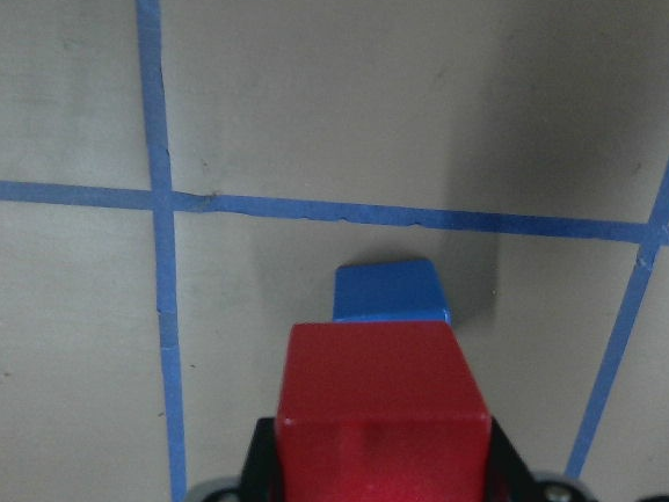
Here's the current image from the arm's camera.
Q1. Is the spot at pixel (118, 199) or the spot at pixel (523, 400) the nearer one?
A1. The spot at pixel (118, 199).

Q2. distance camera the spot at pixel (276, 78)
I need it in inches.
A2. 9.1 in.

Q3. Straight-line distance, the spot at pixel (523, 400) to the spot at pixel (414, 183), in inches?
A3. 5.6 in.

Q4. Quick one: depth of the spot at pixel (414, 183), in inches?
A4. 9.9 in.

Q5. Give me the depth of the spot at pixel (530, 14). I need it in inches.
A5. 8.7 in.

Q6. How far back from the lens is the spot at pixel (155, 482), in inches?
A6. 13.0 in.

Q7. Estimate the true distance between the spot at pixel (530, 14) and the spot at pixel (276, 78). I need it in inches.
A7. 4.3 in.

